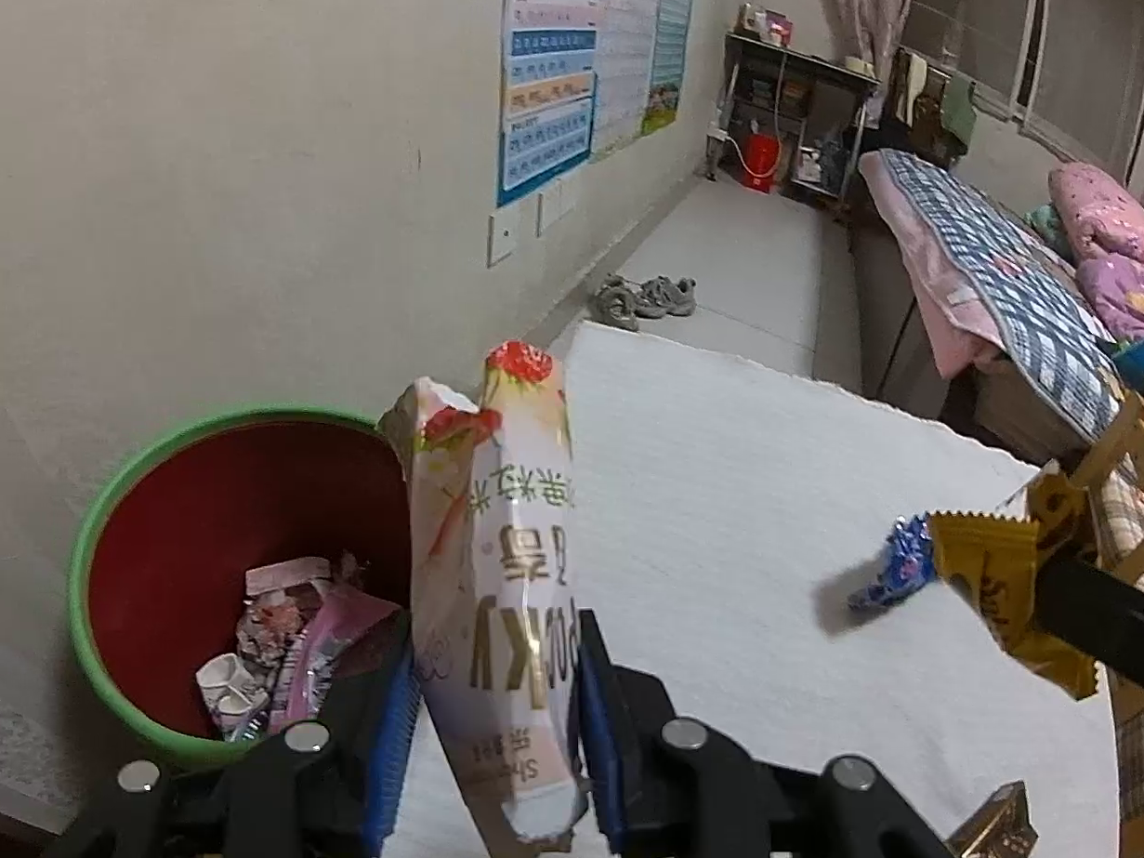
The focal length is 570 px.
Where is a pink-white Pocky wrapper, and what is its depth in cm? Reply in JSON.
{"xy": [493, 571], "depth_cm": 9.3}
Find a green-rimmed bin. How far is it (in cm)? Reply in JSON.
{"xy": [204, 571], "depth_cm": 39.3}
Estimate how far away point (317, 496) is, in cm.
40.9
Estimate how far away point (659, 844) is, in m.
0.064
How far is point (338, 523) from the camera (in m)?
0.425
